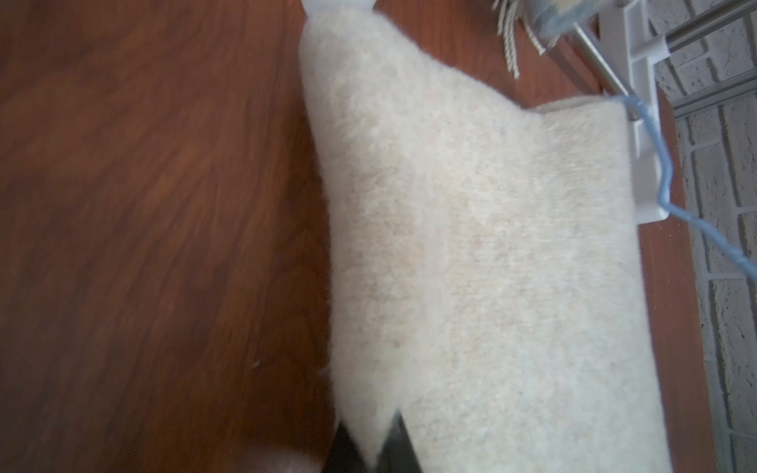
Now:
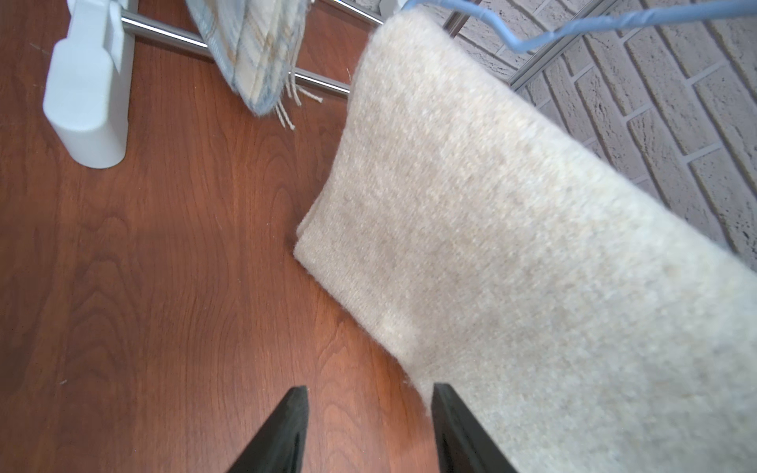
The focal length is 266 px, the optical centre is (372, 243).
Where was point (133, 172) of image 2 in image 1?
hidden
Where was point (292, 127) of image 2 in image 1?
[516, 75]
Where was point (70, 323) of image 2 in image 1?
[271, 266]
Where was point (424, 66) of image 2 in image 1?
moved
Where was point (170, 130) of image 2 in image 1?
[406, 16]
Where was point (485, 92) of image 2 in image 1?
moved
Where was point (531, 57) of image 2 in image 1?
[714, 84]
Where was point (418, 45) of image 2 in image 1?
moved
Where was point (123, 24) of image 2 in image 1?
out of view
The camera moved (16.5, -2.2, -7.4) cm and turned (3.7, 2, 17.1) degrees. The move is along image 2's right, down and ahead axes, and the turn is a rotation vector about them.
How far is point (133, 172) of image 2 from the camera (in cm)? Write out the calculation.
Match in image 1: hidden, so can't triangulate
Estimated depth ≈ 22.3 cm
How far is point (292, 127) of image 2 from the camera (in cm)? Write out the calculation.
Match in image 1: (516, 75)
Lens distortion: small, but non-square pixels can throw off triangulation
Estimated depth ≈ 31.3 cm
